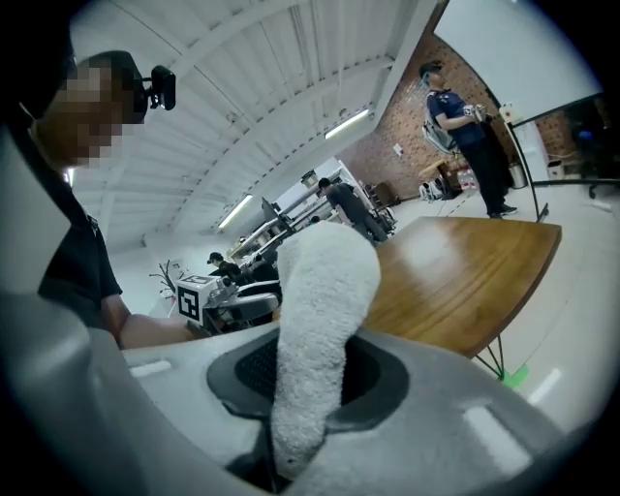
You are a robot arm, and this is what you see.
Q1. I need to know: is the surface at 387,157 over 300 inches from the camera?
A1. No

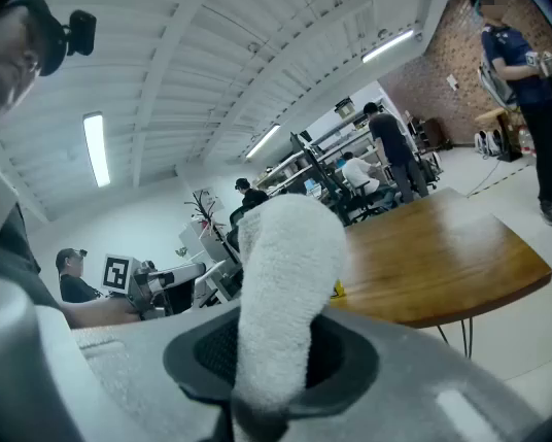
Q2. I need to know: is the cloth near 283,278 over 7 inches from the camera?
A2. No

